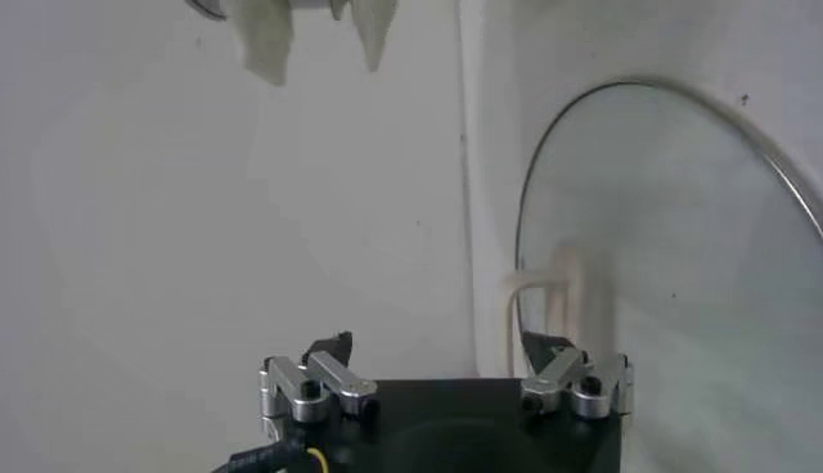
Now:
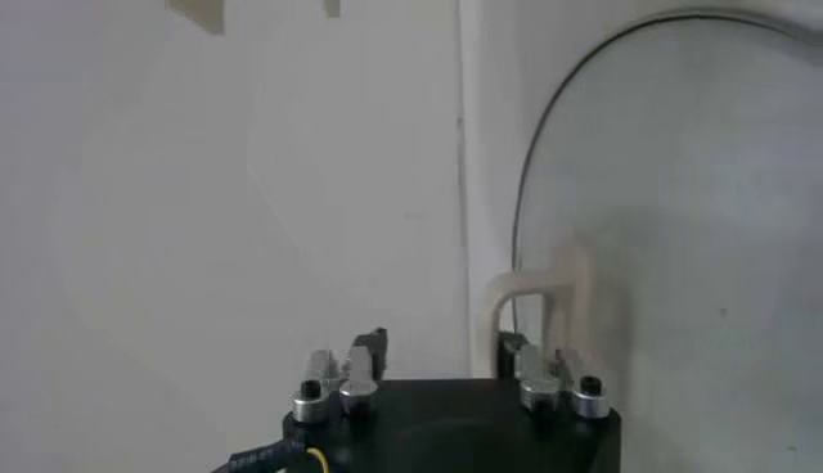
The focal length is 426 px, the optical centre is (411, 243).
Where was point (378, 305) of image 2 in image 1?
[392, 304]
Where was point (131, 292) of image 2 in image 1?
[169, 297]
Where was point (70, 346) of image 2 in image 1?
[113, 347]
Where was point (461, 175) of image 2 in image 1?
[464, 186]
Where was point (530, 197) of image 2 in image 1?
[529, 209]
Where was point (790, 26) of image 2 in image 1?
[702, 106]
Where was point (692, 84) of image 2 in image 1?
[647, 134]
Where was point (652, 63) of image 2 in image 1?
[621, 115]
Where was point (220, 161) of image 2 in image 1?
[249, 178]
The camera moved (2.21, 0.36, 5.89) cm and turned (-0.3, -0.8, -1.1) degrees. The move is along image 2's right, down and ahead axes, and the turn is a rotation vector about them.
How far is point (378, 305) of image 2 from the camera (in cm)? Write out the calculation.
In image 1: (392, 304)
Lens distortion: small
With the camera's turn undone = (392, 304) rotated by (0.3, 0.8, 1.1) degrees = (397, 301)
Parallax in x = 397 − 378 = 19 px
Pixels from centre = 397 − 411 = -14 px
Depth = (focal length × move right − pixels from centre × move ahead) / parallax = (426 × 2.21 − (-14) × 5.89) / 19 = (941.46 − (-82.46)) / 19 = 1023.92 / 19 = 53.9 cm
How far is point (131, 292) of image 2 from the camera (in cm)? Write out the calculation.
In image 1: (169, 297)
Lens distortion: small
With the camera's turn undone = (169, 297) rotated by (0.3, 0.8, 1.1) degrees = (176, 290)
Parallax in x = 176 − 131 = 45 px
Pixels from centre = 176 − 411 = -235 px
Depth = (focal length × move right − pixels from centre × move ahead) / parallax = (426 × 2.21 − (-235) × 5.89) / 45 = (941.46 − (-1384.15)) / 45 = 2325.61 / 45 = 51.7 cm
